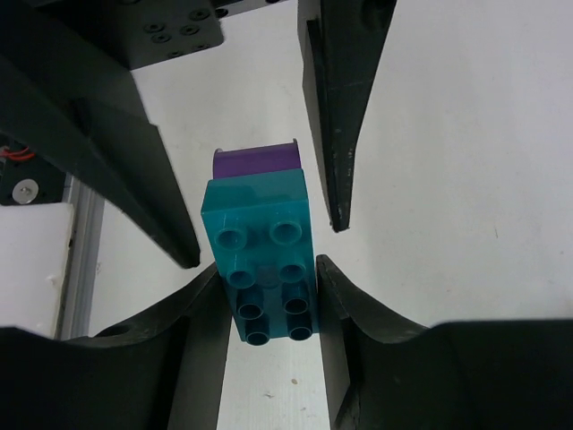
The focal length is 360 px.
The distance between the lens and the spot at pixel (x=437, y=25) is 451 millimeters.
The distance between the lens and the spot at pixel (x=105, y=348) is 44 millimeters.
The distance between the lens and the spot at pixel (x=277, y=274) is 114 millimeters.
